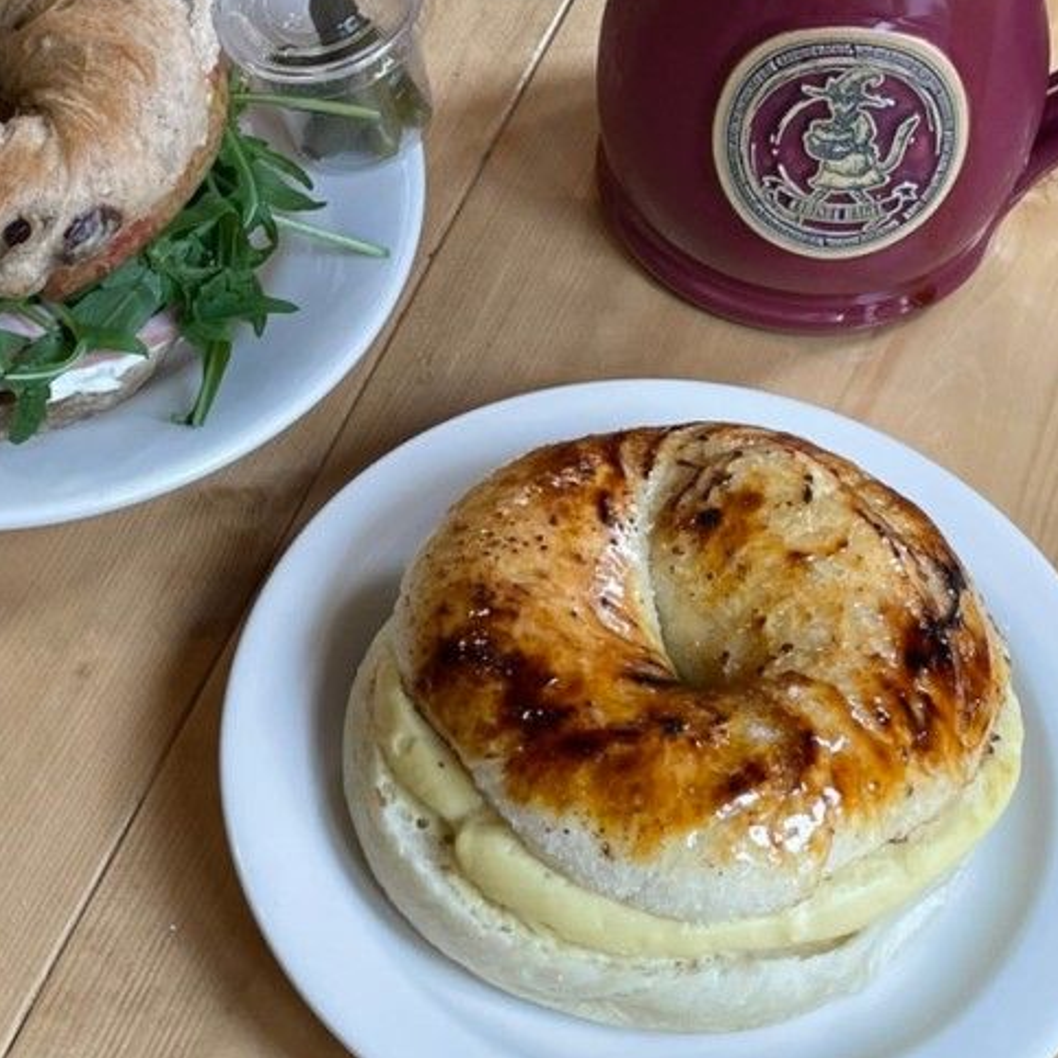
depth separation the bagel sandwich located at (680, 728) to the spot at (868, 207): 9.3 cm
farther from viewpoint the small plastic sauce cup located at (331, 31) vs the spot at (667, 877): the small plastic sauce cup located at (331, 31)
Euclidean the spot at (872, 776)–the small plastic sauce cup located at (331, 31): 21.8 cm
